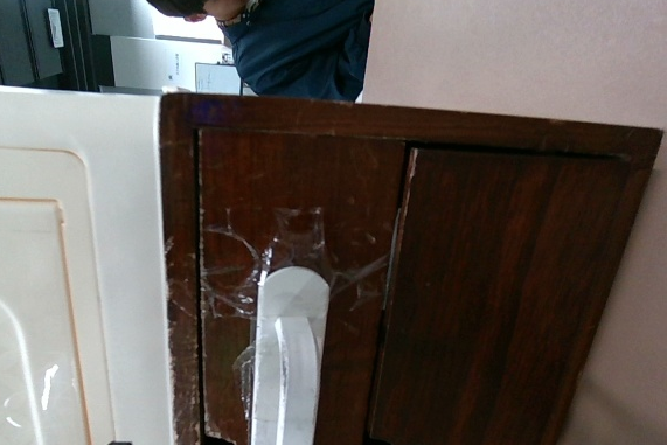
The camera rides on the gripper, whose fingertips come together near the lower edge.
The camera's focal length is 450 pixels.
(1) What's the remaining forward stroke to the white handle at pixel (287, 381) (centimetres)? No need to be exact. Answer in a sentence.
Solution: Measured along the approach axis, the fingertips are short of the white handle at pixel (287, 381) by 1 centimeter.
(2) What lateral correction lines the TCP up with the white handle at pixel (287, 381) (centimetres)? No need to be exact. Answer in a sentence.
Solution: The sideways correction needed to align the end effector with the white handle at pixel (287, 381) is 1 centimeter right.
